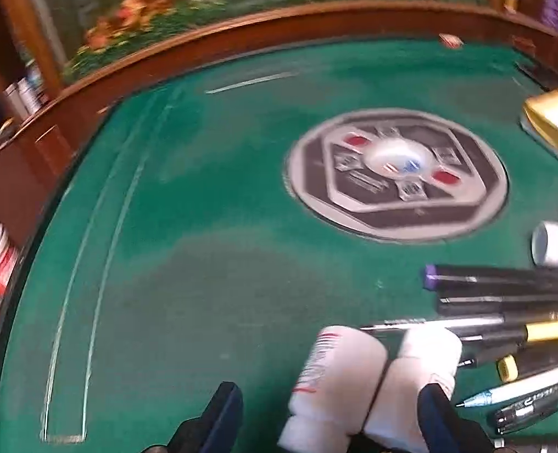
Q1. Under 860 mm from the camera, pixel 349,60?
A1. Yep

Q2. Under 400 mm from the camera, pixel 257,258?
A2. Yep

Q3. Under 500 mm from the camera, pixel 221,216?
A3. Yep

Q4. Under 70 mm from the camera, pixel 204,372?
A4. Nope

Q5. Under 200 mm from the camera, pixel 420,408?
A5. Yep

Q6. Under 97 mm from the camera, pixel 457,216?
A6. Nope

